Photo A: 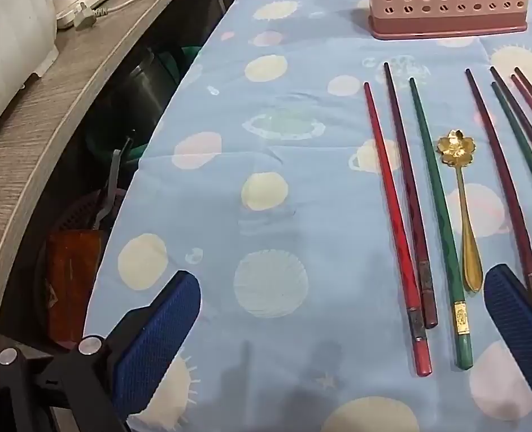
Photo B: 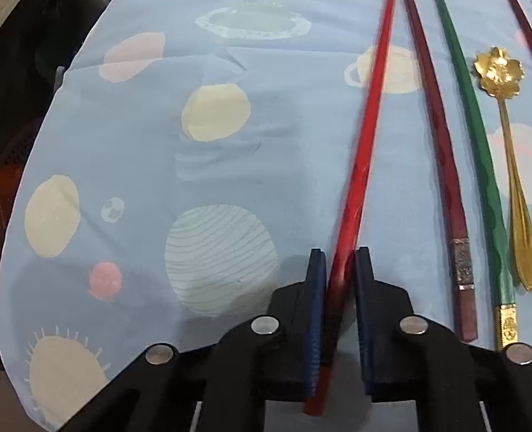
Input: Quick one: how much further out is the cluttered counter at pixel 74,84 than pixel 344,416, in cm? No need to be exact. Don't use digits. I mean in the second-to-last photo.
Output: fifteen centimetres
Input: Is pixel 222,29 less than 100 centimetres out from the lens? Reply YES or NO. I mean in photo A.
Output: YES
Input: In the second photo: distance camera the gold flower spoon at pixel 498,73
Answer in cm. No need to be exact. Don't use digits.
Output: thirteen centimetres
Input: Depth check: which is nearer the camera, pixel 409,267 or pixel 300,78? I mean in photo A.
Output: pixel 409,267
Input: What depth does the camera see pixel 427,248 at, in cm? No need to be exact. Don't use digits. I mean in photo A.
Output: nineteen centimetres
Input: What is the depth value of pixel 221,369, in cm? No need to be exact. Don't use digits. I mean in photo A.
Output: twenty centimetres
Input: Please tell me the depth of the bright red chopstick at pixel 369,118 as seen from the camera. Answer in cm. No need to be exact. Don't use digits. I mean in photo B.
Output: fourteen centimetres
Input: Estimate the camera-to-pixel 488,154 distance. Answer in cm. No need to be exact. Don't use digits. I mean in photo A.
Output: twenty-one centimetres
